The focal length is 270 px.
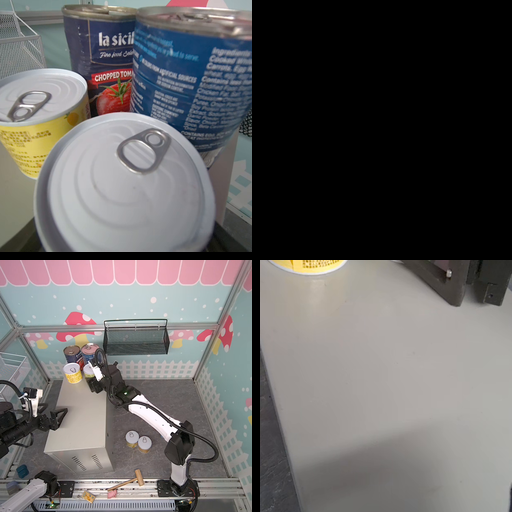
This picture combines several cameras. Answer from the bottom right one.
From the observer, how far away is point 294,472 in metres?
0.130

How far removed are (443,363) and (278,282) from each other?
129 mm

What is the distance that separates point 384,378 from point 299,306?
76mm

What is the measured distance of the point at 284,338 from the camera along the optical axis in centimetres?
16.4

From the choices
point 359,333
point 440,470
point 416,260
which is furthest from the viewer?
point 416,260

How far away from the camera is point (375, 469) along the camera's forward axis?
139 millimetres

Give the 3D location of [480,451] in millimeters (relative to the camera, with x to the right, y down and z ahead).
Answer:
(50, 31, 155)

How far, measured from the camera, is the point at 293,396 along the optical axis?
147 mm

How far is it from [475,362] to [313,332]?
0.108 metres

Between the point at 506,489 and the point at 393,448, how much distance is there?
0.059 meters

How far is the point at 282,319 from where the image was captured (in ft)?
0.561

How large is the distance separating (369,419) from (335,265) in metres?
0.122

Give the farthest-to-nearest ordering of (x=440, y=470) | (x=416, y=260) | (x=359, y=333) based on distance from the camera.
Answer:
(x=416, y=260)
(x=359, y=333)
(x=440, y=470)

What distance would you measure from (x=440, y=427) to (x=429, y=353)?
49mm

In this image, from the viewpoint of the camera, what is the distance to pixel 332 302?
7.42 inches

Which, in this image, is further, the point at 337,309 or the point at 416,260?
the point at 416,260

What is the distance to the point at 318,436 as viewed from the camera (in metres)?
0.140

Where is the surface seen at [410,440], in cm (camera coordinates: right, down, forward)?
(1.2, 2.6, 15.0)

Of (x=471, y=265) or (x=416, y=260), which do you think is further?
(x=416, y=260)

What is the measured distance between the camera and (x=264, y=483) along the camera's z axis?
0.446 metres

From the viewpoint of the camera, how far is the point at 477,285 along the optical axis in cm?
22.3

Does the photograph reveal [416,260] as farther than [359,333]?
Yes

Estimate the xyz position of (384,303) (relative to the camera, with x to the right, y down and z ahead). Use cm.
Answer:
(-0.2, -5.8, 19.9)
